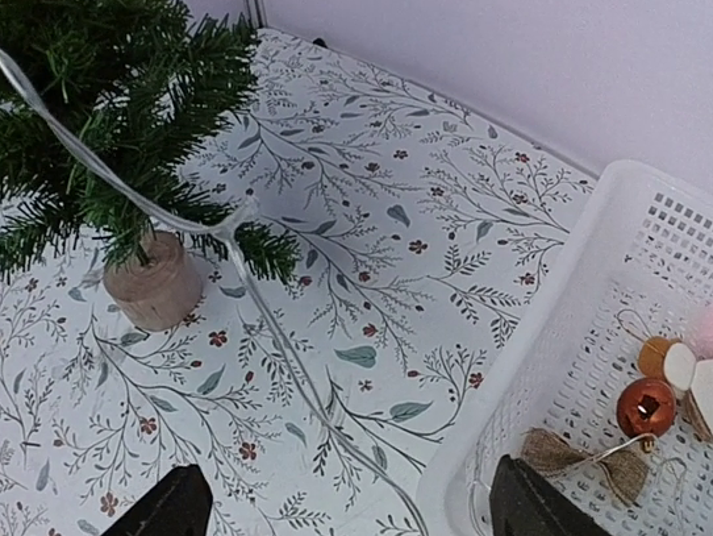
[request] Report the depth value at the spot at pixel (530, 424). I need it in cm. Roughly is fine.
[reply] I'd estimate 30 cm.
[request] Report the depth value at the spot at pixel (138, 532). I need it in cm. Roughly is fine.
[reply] I'd estimate 6 cm.
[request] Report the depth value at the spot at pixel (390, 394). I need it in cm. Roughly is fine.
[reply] I'd estimate 33 cm.
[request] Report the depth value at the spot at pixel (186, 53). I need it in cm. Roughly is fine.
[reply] I'd estimate 22 cm.
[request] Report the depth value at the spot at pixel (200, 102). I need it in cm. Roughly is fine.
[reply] I'd estimate 30 cm.
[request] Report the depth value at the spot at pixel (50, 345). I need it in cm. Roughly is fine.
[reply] I'd estimate 37 cm.
